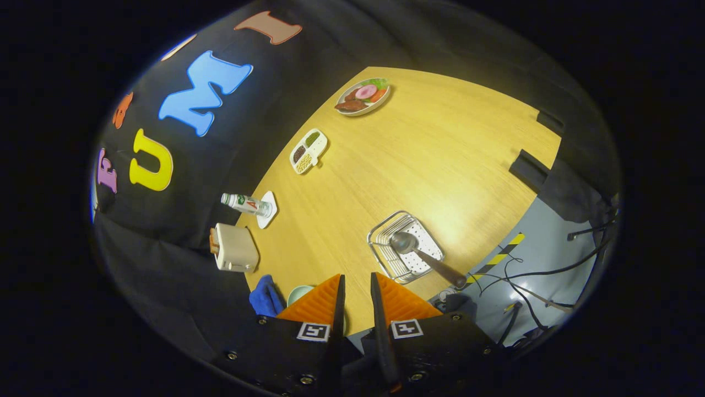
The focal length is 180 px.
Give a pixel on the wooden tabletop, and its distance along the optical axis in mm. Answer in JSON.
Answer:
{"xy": [418, 154], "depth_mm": 346}

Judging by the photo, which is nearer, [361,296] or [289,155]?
[361,296]

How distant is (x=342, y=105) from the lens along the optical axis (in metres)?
0.517

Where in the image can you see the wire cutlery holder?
[422, 263]

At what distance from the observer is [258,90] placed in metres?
0.443

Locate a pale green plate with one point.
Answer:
(297, 294)

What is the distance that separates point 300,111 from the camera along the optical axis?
617mm

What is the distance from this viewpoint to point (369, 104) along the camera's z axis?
0.468 m

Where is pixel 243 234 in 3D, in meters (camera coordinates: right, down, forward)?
(-0.462, 0.152, 0.601)

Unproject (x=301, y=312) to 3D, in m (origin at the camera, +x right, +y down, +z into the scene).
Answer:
(-0.033, 0.075, 0.080)

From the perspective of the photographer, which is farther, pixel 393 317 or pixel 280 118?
pixel 280 118

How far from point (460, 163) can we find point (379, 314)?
0.320m

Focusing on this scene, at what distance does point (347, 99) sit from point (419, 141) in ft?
1.203

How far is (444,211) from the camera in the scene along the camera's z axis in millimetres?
288

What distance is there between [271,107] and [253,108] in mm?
72

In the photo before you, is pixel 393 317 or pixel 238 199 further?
pixel 238 199

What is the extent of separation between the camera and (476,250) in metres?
0.236

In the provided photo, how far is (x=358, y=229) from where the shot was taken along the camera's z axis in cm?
37.7

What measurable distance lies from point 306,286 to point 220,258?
344 mm

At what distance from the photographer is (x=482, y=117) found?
0.275 meters
